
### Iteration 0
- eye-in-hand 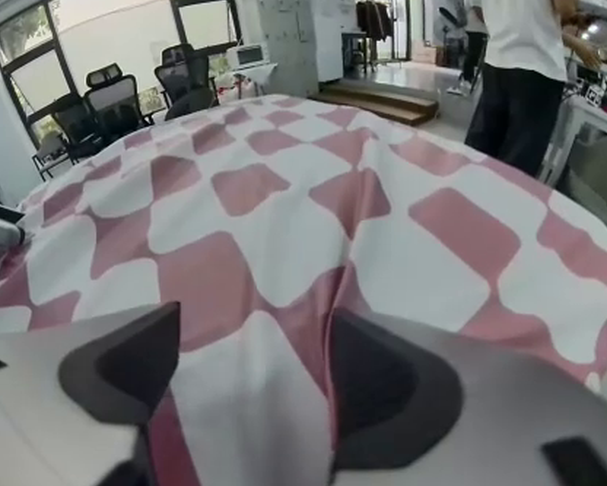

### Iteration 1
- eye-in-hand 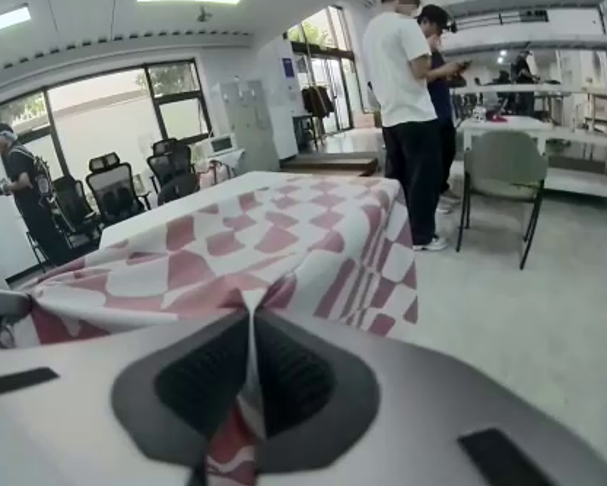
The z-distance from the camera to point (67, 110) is 5 feet.
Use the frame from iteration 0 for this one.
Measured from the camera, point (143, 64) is 6 feet away.
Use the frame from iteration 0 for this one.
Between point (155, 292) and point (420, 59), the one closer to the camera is point (155, 292).
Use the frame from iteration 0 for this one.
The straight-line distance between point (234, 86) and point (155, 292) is 10 feet.
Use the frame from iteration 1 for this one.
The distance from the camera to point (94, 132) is 7 feet.
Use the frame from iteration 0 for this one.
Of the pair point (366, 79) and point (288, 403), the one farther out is point (366, 79).
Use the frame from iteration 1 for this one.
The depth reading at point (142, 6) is 4 feet.
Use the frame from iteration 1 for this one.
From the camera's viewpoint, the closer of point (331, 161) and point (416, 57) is point (416, 57).
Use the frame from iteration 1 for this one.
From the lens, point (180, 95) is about 9 feet away.
